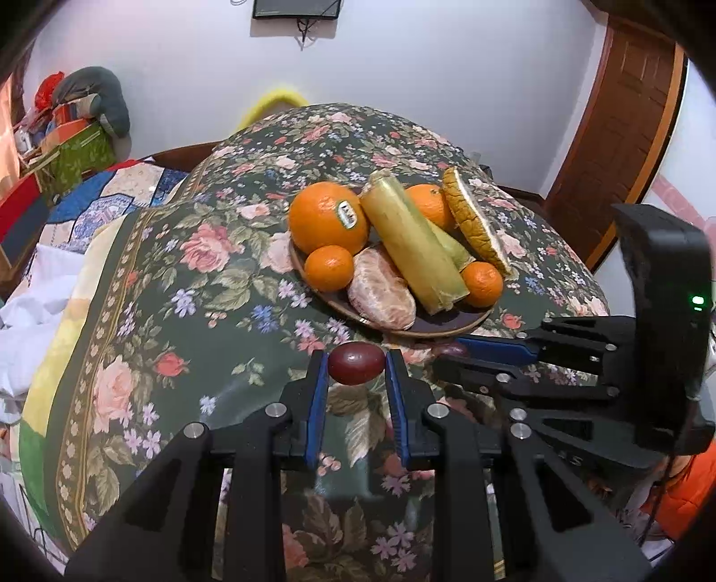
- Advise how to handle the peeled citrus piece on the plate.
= Grip it gently with light, even pressure so that its soft segments don't get crushed or torn.
- From where the camera is, is the brown plate located at x=447, y=327 the more distant one compared to point x=304, y=483?
= yes
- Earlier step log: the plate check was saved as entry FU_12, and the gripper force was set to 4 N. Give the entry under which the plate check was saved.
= FU_12
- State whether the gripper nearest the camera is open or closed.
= The gripper is partly closed, with its jaws on either side of a dark red oval object.
- the depth at the dark floral cloth located at x=188, y=287 (cm)? A rough figure will do. Digits only.
= 18
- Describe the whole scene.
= A black gripper with blue-tipped fingers holds a dark red oval object above a dark green floral cloth. Behind it is a plate of oranges and other fruit-like pieces, and a second black gripper is on the right. The room has pale walls, a brown door and a pile of belongings on the left.
